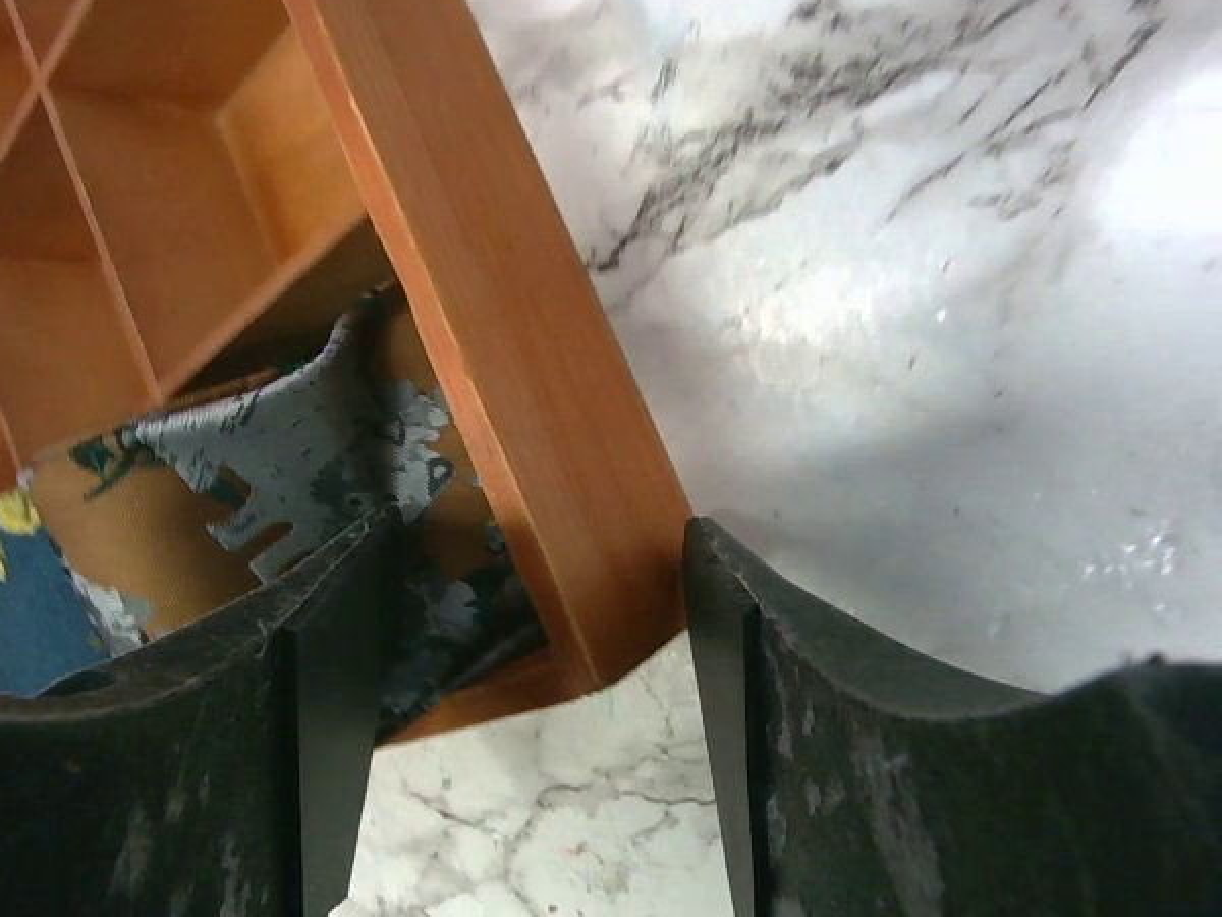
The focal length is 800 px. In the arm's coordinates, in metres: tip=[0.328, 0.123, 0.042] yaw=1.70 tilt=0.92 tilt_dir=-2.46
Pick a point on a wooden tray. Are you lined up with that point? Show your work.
Wooden tray: pixel (165, 123)
Going straight down, the gripper lands at: (545, 538)
Error right in the picture ~ -0.105 m
Error up in the picture ~ 0.090 m
Picture right, in the arm's axes = (cos(yaw), sin(yaw)) = (cos(1.70), sin(1.70)) = (-0.129, 0.992)
Picture up, in the arm's axes = (-sin(yaw), cos(yaw)) = (-0.992, -0.129)
Move = error right * picture right + error up * picture up = -0.105 * (-0.129, 0.992) + 0.090 * (-0.992, -0.129) = (-0.076, -0.116) m
Target = tip + move = (0.328, 0.123) + (-0.076, -0.116) = (0.252, 0.007) m
Length of the move = sqrt((-0.076)**2 + (-0.116)**2) = 0.139 m
Lined up (within 0.02 m)? 0.139 >= 0.02, so no
